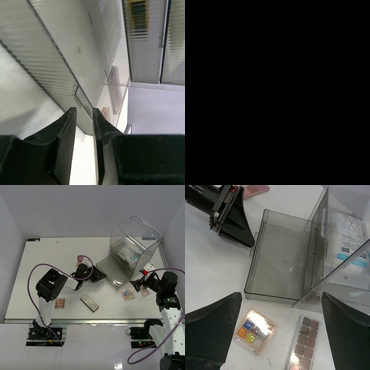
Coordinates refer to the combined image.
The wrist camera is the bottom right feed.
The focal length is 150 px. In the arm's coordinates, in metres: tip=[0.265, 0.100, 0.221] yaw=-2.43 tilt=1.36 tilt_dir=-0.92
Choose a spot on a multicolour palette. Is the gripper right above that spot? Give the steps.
Multicolour palette: pixel (255, 331)
Going straight down, the gripper lands at: (260, 328)
Offset right in the picture ≈ -0.010 m
Offset up in the picture ≈ -0.007 m
Picture right, in the arm's axes = (cos(yaw), sin(yaw)) = (cos(-2.43), sin(-2.43)) = (-0.757, -0.653)
Picture up, in the arm's axes = (-sin(yaw), cos(yaw)) = (0.653, -0.757)
Move = offset right × picture right + offset up × picture up = -0.010 × (-0.757, -0.653) + (-0.007) × (0.653, -0.757) = (0.003, 0.012) m
Target = tip + move = (0.265, 0.100) + (0.003, 0.012) = (0.268, 0.112) m
Length of the move = √(0.003² + 0.012²) = 0.012 m
Lined up (within 0.02 m)? 0.012 < 0.02, so yes
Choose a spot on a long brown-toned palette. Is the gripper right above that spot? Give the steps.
Long brown-toned palette: pixel (305, 343)
Going straight down, the gripper lands at: (260, 328)
Offset right in the picture ≈ 0.099 m
Offset up in the picture ≈ -0.028 m
Picture right, in the arm's axes = (cos(yaw), sin(yaw)) = (cos(-2.43), sin(-2.43)) = (-0.757, -0.653)
Picture up, in the arm's axes = (-sin(yaw), cos(yaw)) = (0.653, -0.757)
Move = offset right × picture right + offset up × picture up = 0.099 × (-0.757, -0.653) + (-0.028) × (0.653, -0.757) = (-0.093, -0.043) m
Target = tip + move = (0.265, 0.100) + (-0.093, -0.043) = (0.172, 0.057) m
Length of the move = √((-0.093)² + (-0.043)²) = 0.102 m
Lined up (within 0.02 m)? 0.102 ≥ 0.02, so no
